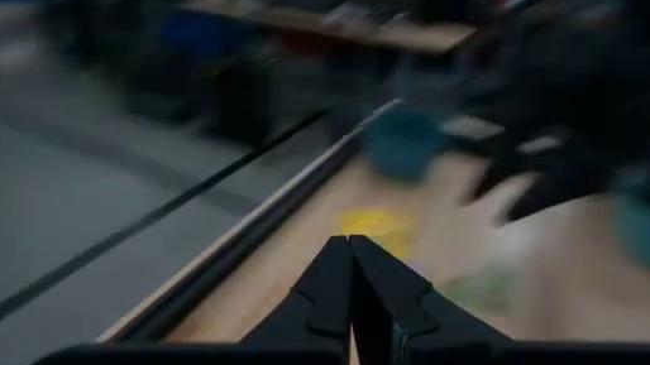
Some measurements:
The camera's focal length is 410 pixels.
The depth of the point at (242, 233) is 0.39 m.
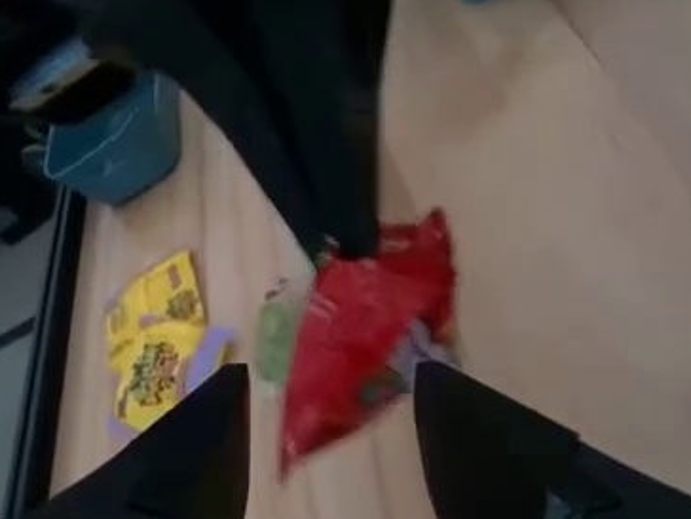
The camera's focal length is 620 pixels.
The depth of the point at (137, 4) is 0.13 m.
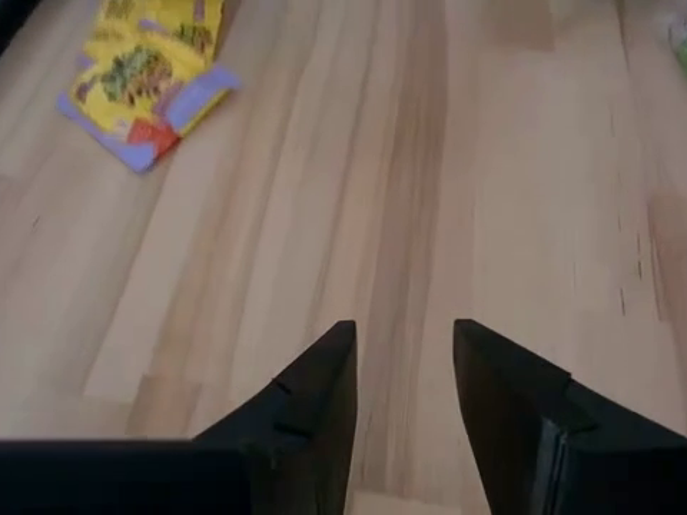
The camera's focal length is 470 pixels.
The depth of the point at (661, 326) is 0.21 m.
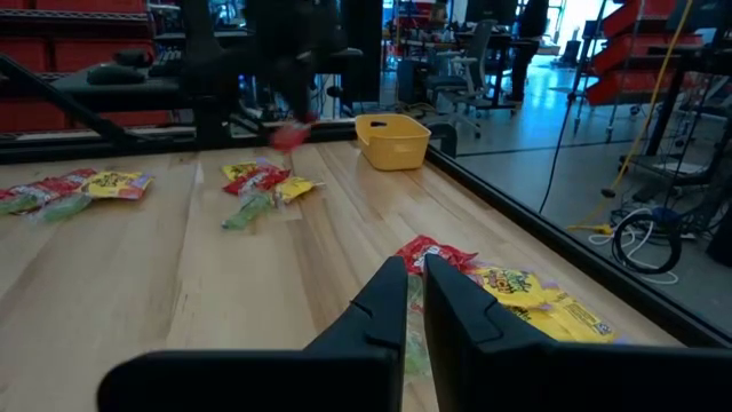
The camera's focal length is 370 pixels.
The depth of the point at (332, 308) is 0.32 m.
